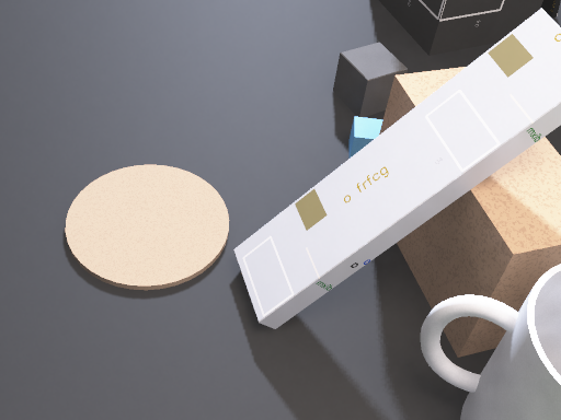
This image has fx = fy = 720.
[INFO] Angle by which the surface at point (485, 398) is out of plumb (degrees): 0°
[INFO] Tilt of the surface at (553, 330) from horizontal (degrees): 90°
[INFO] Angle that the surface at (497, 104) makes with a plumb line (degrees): 45°
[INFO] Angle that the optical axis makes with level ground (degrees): 47°
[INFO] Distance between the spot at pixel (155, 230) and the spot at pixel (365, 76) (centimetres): 19.2 centimeters
